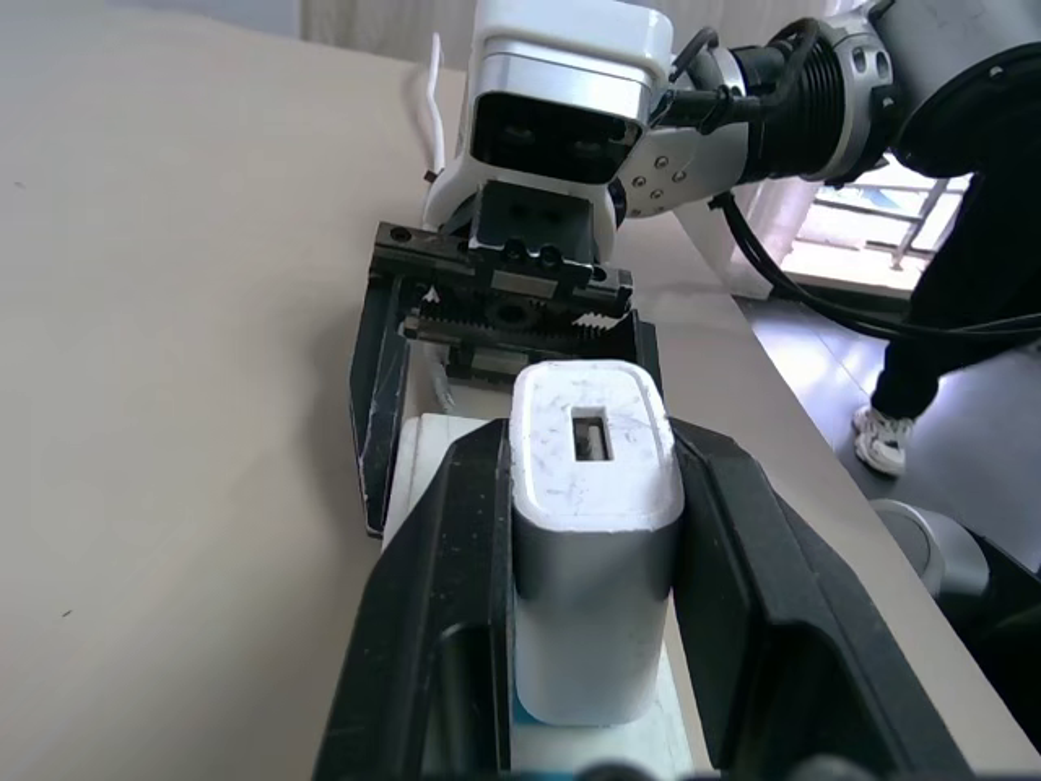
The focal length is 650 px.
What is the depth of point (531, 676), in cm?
9.8
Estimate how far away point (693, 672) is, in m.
0.080
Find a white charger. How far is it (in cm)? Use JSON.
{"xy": [592, 552], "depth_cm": 7.9}
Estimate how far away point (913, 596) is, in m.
0.192
